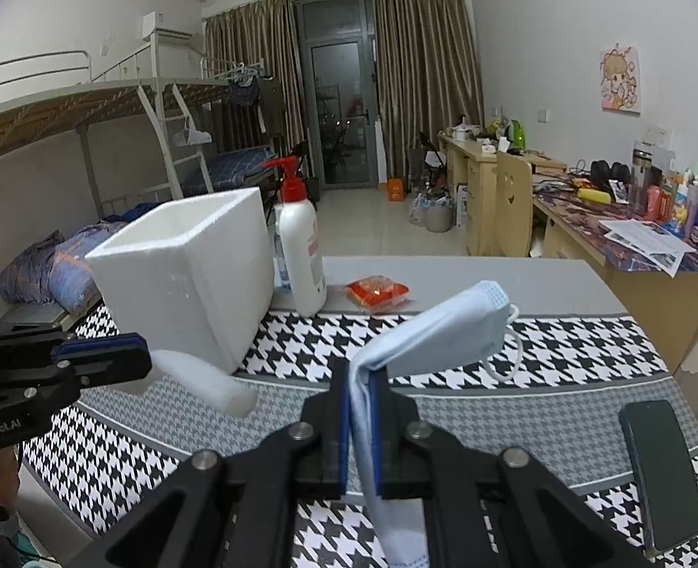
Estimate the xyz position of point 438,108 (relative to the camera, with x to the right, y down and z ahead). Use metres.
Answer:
(1.007, -2.020, 3.120)

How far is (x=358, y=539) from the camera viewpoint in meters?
0.167

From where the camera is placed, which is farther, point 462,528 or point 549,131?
point 549,131

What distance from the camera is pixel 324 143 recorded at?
372.4cm

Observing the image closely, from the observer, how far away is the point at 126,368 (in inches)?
4.93

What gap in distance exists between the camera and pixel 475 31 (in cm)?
255.5

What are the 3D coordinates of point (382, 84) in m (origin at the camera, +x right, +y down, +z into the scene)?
(0.366, -2.275, 3.084)

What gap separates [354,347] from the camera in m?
0.348

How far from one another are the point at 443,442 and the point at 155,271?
28.1cm

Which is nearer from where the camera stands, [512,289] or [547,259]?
[512,289]

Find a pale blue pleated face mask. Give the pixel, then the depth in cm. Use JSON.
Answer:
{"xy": [439, 343], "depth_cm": 12.2}

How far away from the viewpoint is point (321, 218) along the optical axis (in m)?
3.067

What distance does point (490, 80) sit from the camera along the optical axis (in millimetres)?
2553

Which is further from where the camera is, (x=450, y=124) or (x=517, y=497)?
(x=450, y=124)

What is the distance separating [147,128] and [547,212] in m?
3.397

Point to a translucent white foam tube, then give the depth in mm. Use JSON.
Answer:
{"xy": [202, 379], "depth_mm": 126}

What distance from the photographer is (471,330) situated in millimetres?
126

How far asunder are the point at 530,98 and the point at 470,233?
117.2 cm

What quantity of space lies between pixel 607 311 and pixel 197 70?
4490mm

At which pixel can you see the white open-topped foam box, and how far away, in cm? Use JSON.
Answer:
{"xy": [192, 276], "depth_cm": 25.7}
